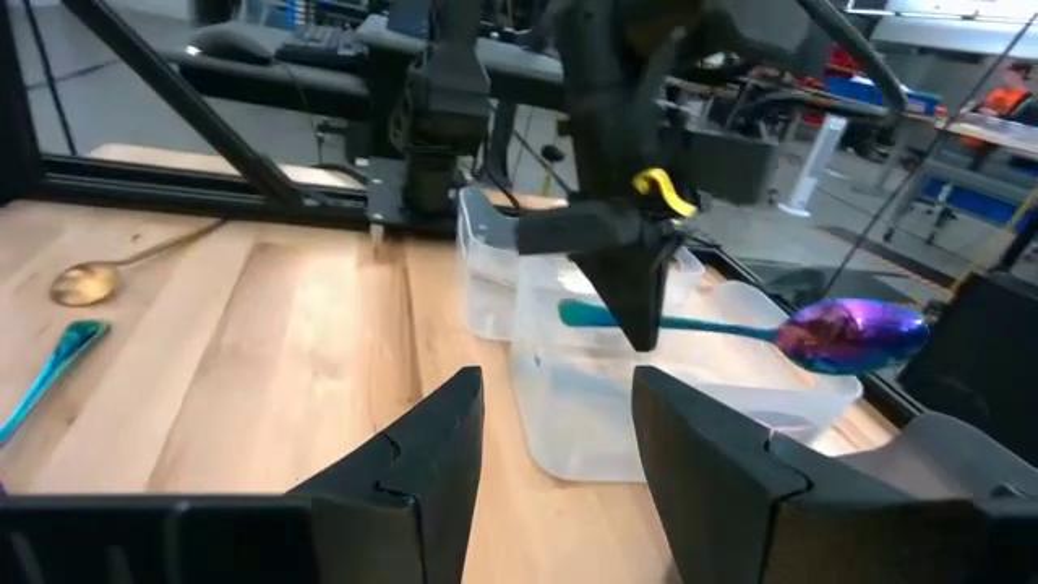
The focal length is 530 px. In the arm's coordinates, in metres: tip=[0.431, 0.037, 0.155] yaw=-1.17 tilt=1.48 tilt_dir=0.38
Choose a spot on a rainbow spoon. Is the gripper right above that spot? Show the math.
Rainbow spoon: at (849, 334)
Going straight down, the gripper lands: below the picture
Gap right in the picture ≈ 0.149 m
Gap up in the picture ≈ 0.116 m
Picture right, in the arm's axes = (cos(yaw), sin(yaw)) = (cos(-1.17), sin(-1.17)) = (0.390, -0.921)
Picture up, in the arm's axes = (-sin(yaw), cos(yaw)) = (0.921, 0.390)
Move = gap right · picture right + gap up · picture up = 0.149 · (0.390, -0.921) + 0.116 · (0.921, 0.390) = (0.165, -0.092) m
New position = tip + move = (0.431, 0.037) + (0.165, -0.092) = (0.596, -0.055) m
Distance to move = √(0.165² + (-0.092)²) = 0.189 m
Lined up (within 0.02 m)? 0.189 ≥ 0.02, so no
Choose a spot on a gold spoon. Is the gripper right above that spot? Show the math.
Gold spoon: at (85, 286)
Going straight down, the gripper lands: below the picture
Gap right in the picture ≈ -0.287 m
Gap up in the picture ≈ 0.238 m
Picture right, in the arm's axes = (cos(yaw), sin(yaw)) = (cos(-1.17), sin(-1.17)) = (0.390, -0.921)
Picture up, in the arm's axes = (-sin(yaw), cos(yaw)) = (0.921, 0.390)
Move = gap right · picture right + gap up · picture up = -0.287 · (0.390, -0.921) + 0.238 · (0.921, 0.390) = (0.107, 0.357) m
New position = tip + move = (0.431, 0.037) + (0.107, 0.357) = (0.538, 0.394) m
Distance to move = √(0.107² + 0.357²) = 0.373 m
Lined up (within 0.02 m)? 0.373 ≥ 0.02, so no
